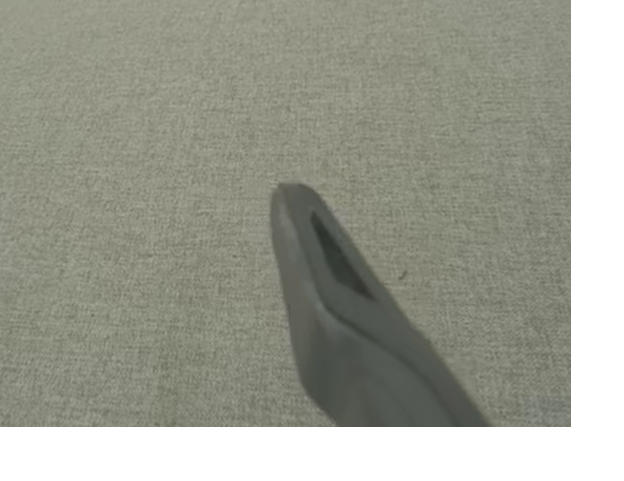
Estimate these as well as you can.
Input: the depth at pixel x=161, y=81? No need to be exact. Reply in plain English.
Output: Pixel x=161, y=81 sits 29 centimeters from the camera.
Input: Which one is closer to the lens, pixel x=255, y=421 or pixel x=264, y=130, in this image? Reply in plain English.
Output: In the depth comparison of pixel x=255, y=421 and pixel x=264, y=130, the closer one is pixel x=255, y=421.
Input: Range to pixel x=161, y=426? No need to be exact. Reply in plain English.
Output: Pixel x=161, y=426 lies at roughly 19 centimeters from the camera.
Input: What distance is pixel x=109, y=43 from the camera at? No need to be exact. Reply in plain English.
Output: Pixel x=109, y=43 sits 32 centimeters from the camera.
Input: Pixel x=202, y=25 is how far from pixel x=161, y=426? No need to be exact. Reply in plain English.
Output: A straight line from pixel x=161, y=426 to pixel x=202, y=25 would be 20 centimeters long.
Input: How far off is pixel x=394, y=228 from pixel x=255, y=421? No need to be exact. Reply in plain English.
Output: As the crow flies, pixel x=255, y=421 to pixel x=394, y=228 is 7 centimeters.
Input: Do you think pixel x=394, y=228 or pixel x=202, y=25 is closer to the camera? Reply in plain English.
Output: The nearer to the camera, of pixel x=394, y=228 and pixel x=202, y=25, is pixel x=394, y=228.
